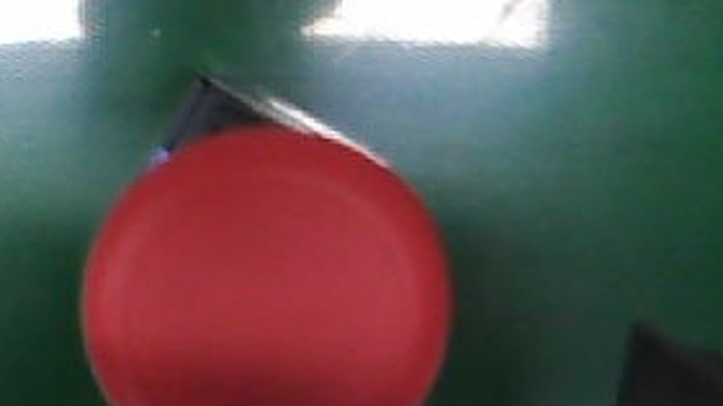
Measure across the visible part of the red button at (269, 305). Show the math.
Actual size ≈ 3.5 cm
Endpoints: (83, 305), (448, 305)
Size in pixels = 448 − 83 = 365 px
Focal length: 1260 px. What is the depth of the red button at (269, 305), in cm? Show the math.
Depth = focal length × actual size ÷ size in pixels = 1260 × 3.5 ÷ 365 = 12.1 cm
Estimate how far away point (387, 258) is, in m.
0.119
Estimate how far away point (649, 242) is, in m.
0.201
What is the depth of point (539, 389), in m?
0.204
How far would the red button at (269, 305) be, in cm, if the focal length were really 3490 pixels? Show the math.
Depth = focal length × actual size ÷ size in pixels = 3490 × 3.5 ÷ 365 = 33.5 cm
